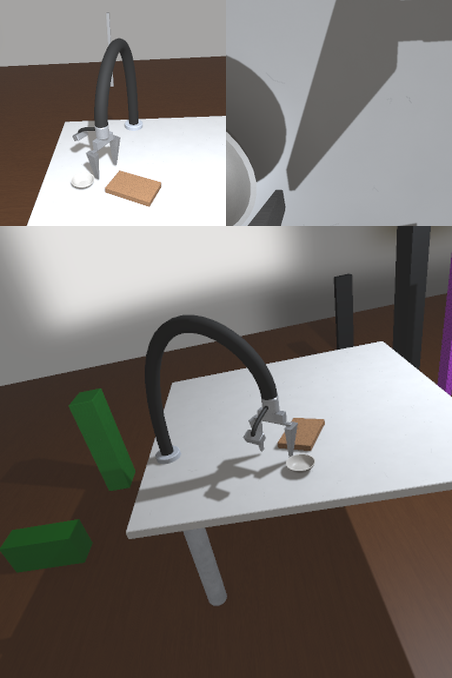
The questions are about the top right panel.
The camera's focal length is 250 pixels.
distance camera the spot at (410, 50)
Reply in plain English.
The depth at the spot at (410, 50) is 0.127m.
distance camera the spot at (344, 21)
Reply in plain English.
The depth at the spot at (344, 21) is 0.123m.
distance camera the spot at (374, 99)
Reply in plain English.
The depth at the spot at (374, 99) is 0.137m.
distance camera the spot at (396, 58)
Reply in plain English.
The depth at the spot at (396, 58) is 0.129m.
